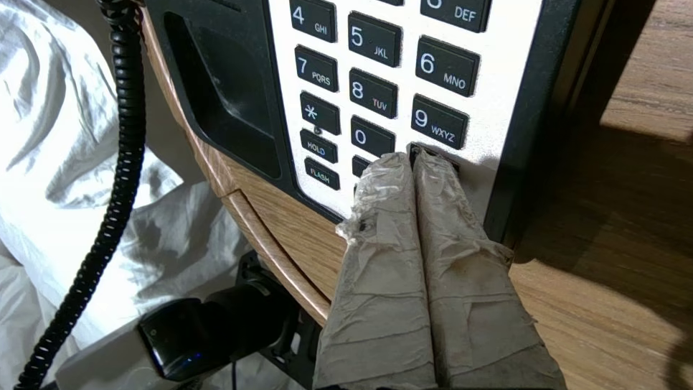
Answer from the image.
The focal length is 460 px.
[request] What's the camera's distance to pixel (4, 366)? (in m) Round it.
[reply] Looks like 1.11 meters.
[request] Tell me how far into the scene pixel (97, 65) sits, measured from the camera. (in m) Round it.
[reply] 0.51 meters.
[request] 0.038 meters: is pixel (562, 75) farther than that from the camera?
[reply] yep
